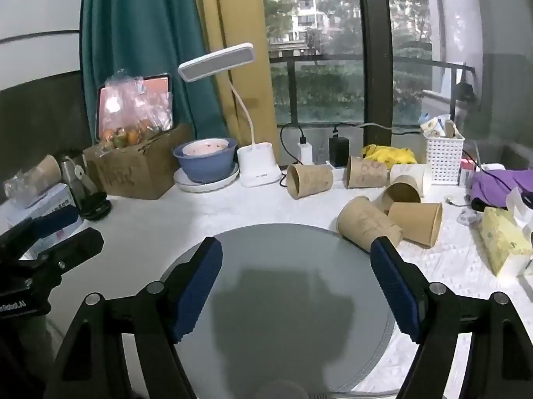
Input: Would the gripper, opening to 1.8 in, be too small for the cup? Write 1 for yes and 0 for no.
Output: 1
Input: Taking the blue-rimmed container at column 206, row 161 as the fixed target, in which direction, right or left, must the cup travel within the frame?
Output: left
Input: What should the robot do to move the white desk lamp at column 259, row 168 to where the cup at column 304, row 180 is? Give the distances along the camera's left/right, up/down and forward/back. (Unit: inches)
Output: 4.5 in to the right; 1.2 in down; 5.2 in back
